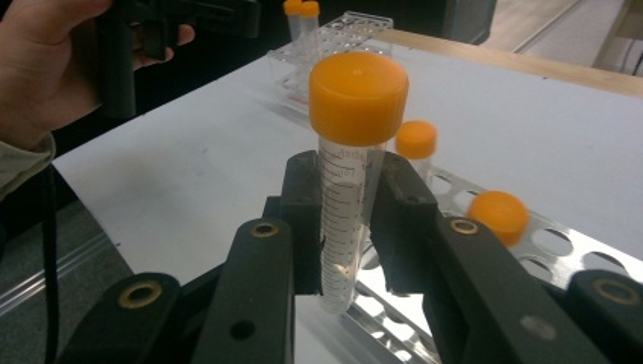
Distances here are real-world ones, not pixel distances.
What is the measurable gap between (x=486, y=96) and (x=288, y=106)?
0.250 meters

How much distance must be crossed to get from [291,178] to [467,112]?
363 mm

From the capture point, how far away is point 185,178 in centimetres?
36.0

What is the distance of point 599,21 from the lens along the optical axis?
2.130 m

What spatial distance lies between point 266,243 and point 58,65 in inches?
9.52

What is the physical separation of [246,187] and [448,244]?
0.291 meters

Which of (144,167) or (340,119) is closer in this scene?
(340,119)

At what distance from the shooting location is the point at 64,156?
1.353ft

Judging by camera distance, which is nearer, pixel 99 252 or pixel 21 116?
pixel 21 116

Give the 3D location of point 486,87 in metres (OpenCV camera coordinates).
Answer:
(0.214, -0.122, 0.425)

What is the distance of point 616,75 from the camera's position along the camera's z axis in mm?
450

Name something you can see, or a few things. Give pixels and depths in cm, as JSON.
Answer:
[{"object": "tube", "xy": [345, 205], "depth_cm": 8.2}]

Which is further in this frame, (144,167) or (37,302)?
(37,302)

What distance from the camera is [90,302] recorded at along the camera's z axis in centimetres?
101.6

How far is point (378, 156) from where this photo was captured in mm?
72

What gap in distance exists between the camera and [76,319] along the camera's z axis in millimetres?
979

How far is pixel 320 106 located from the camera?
0.200ft

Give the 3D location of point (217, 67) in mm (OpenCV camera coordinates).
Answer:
(-331, -365, 1051)
